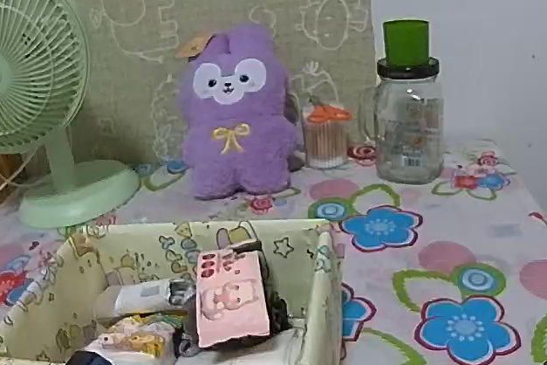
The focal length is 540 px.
Prompt: Suppose someone stood far beyond both objects, looking straight back toward the camera. Which would be nearer to them, the pink packet near (229, 305) or the purple plush toy?
Response: the purple plush toy

Prompt: To stretch a string straight from the camera to one object, which needs the shorter string, the purple plush toy or the pink packet near (229, 305)?
Response: the pink packet

Prompt: From the viewpoint of someone looking out from the camera, is the green lid on their right or left?
Response: right

Prompt: Tearing strips off a print of this image starting at its bottom, which of the green lid or the pink packet near (229, 305) is torn away first?
Response: the pink packet

Prompt: With columns numbered from the right edge, is the column shift that would bring the green desk fan to the centre positive or negative?
Response: negative

Prompt: To move the green lid toward the middle of the image, do I slide it right or left?
Response: left

